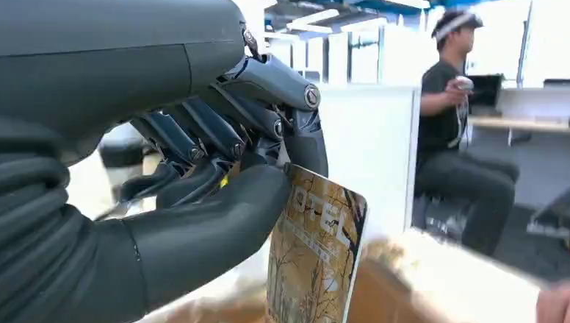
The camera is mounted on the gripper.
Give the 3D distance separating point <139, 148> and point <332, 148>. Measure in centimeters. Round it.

45 cm

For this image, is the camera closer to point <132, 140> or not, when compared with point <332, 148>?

No

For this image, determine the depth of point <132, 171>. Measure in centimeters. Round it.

69 cm

